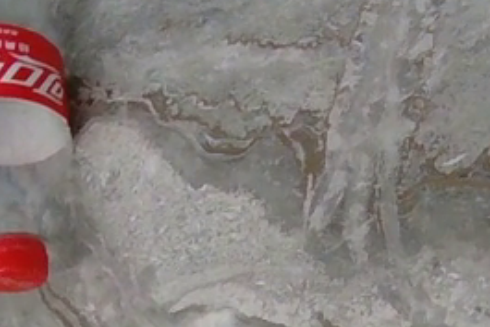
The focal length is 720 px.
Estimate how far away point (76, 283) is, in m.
0.362
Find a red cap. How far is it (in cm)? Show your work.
Pixel: (13, 259)
Opposite edges: (14, 233), (14, 290)
Span in pixels = 290 - 233 = 57 px
Actual span: about 2.7 cm
Distance from the camera = focal length * actual span / span in pixels = 720 * 2.7 / 57 = 34.1 cm
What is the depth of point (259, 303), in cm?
29.3
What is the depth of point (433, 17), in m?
0.273
